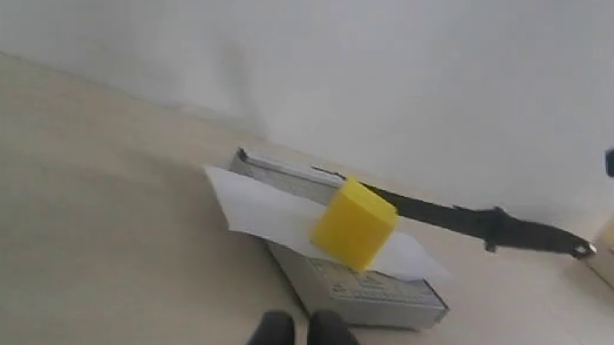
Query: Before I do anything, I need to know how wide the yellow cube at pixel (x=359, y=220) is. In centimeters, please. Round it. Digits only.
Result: 6
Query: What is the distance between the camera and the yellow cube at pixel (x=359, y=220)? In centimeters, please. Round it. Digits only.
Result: 54
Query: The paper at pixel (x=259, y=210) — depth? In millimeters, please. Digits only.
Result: 553
